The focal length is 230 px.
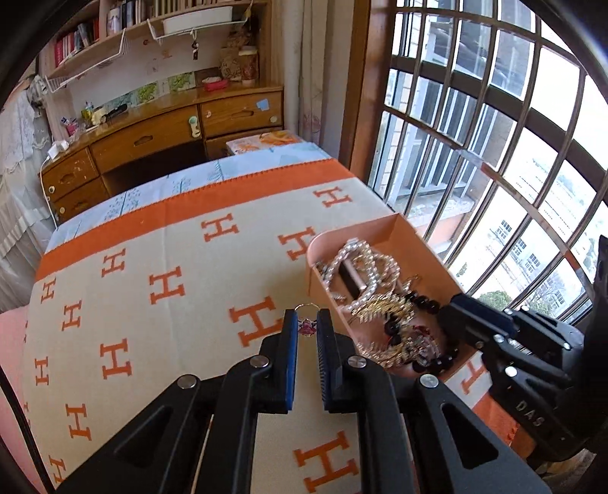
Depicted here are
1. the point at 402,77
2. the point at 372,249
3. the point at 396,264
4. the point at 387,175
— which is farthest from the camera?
the point at 387,175

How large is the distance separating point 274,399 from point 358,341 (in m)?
0.15

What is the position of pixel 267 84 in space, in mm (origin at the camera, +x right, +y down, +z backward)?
(-150, -741, -788)

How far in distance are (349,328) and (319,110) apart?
36.95 inches

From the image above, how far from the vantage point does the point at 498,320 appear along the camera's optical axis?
11.0cm

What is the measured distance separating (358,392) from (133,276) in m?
0.30

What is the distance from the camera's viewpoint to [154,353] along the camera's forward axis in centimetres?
18.8

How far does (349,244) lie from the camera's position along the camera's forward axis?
0.25 meters

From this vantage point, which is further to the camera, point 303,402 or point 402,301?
point 402,301

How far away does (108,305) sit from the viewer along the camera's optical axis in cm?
21.4

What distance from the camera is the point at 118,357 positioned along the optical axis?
17.7 cm

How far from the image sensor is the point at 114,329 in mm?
197

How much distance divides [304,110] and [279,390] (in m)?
1.01

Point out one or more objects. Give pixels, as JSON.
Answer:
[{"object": "pink stone", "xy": [307, 326]}]

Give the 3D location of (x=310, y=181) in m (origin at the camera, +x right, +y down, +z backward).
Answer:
(0.014, -0.129, -0.377)

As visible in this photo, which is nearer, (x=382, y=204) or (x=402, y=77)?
(x=382, y=204)

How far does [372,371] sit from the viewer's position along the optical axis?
73 millimetres

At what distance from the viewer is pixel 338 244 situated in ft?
0.82
